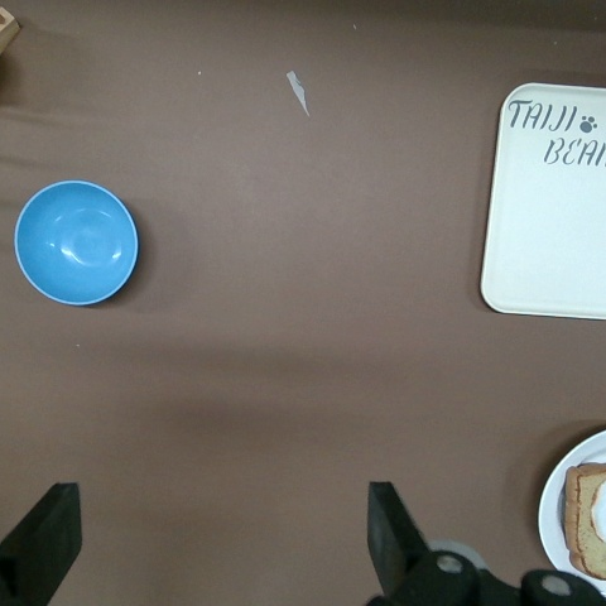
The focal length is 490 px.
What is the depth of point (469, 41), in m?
0.553
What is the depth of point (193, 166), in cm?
57.0
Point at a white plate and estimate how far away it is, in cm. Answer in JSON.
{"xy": [571, 243], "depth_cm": 57.4}
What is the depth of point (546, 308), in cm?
58.3
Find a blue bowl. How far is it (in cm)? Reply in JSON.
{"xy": [73, 232], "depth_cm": 56.4}
